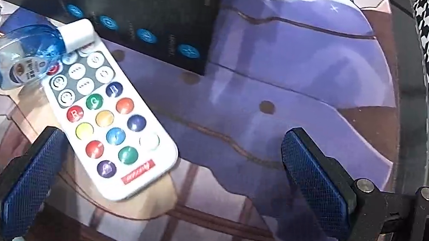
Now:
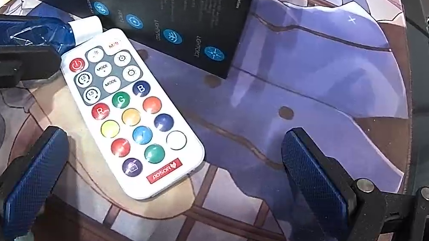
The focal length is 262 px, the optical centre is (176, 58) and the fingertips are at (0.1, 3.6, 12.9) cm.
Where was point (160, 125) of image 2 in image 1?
[134, 125]
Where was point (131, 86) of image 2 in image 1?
[104, 87]
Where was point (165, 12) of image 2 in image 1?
[136, 13]
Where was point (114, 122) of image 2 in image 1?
[88, 124]
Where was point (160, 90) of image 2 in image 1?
[133, 91]
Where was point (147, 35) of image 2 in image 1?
[123, 35]
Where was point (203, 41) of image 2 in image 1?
[177, 39]
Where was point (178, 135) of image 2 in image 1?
[151, 136]
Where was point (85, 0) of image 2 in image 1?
[59, 3]
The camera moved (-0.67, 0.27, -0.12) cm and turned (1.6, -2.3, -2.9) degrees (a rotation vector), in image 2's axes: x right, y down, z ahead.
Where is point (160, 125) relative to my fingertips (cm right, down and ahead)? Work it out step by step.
Same point in image 1: (134, 125)
Lens distortion: too large to triangulate
Estimated depth ≈ 11.4 cm
Right of the camera = (x - centre x) · depth / focal length = (160 - 176) · 11.4 / 262 = -0.7 cm
Down from the camera = (y - centre y) · depth / focal length = (125 - 58) · 11.4 / 262 = 2.9 cm
From the fingertips = (right, down, depth) - fingertips = (-0.7, 2.9, 11.4) - (0.1, 3.6, 12.9) = (-0.8, -0.7, -1.5) cm
Would closing now pinch that exact spot? maybe
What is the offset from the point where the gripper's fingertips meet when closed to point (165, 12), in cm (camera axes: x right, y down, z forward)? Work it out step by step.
Same point in image 1: (136, 13)
Lens distortion: small
Without the rotation = (136, 13) rotated by (-1.6, 2.3, 2.9) degrees = (149, 19)
Disparity in x = 149 - 165 = -16 px
Pixels from centre = 149 - 176 = -27 px
Depth = (focal length · move right - pixels from centre · move ahead) / disparity = (262 · (-0.67) - (-27) · (-0.12)) / (-16) = (-175.54 - 3.24) / (-16) = -178.78 / (-16) = 11.2 cm
Right of the camera = (x - centre x) · depth / focal length = (165 - 176) · 11.2 / 262 = -0.5 cm
Down from the camera = (y - centre y) · depth / focal length = (12 - 58) · 11.2 / 262 = -2.0 cm
From the fingertips = (right, down, depth) - fingertips = (-0.5, -2.0, 11.2) - (0.1, 3.6, 12.9) = (-0.6, -5.6, -1.7) cm
Would closing now pinch that exact spot? no
